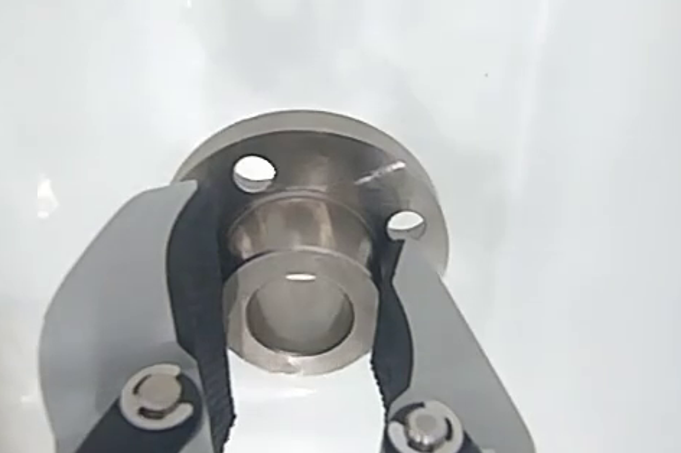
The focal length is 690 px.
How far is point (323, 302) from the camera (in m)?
0.135
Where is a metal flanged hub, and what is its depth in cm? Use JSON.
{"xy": [310, 201], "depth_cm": 12.7}
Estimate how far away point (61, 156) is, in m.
0.191
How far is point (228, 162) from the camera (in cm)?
12.6
